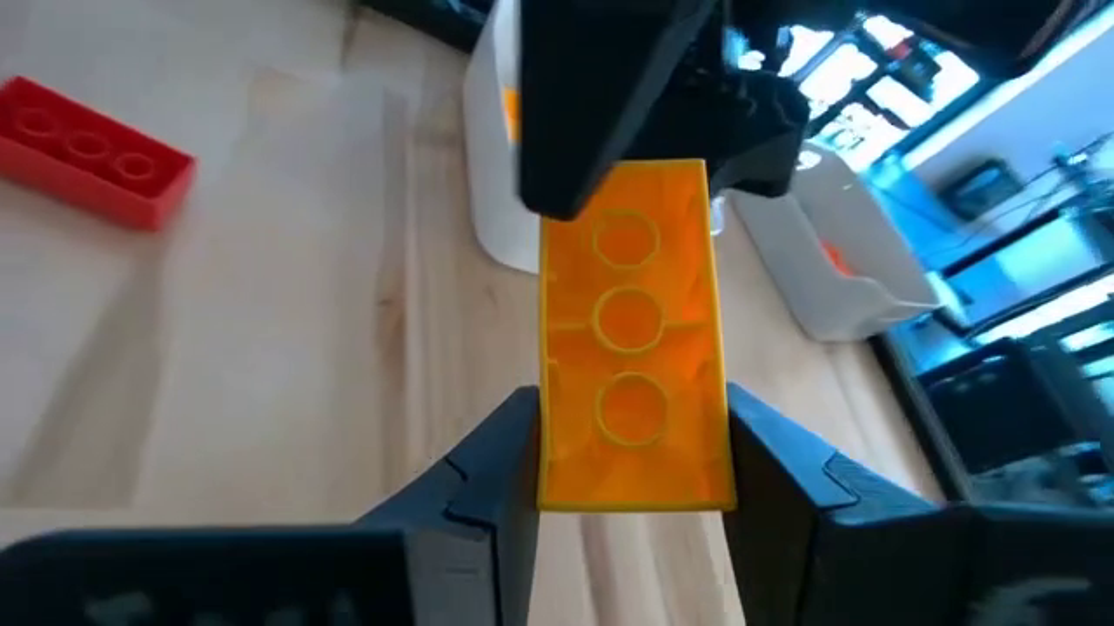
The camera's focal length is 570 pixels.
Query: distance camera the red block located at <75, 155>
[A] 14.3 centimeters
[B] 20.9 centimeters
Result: [B]
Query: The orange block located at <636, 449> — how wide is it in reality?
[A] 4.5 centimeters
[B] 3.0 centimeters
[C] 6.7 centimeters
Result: [B]
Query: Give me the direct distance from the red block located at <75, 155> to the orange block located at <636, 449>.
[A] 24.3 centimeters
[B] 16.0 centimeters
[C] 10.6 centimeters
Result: [A]
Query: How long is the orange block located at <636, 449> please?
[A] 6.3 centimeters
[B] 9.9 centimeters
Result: [A]
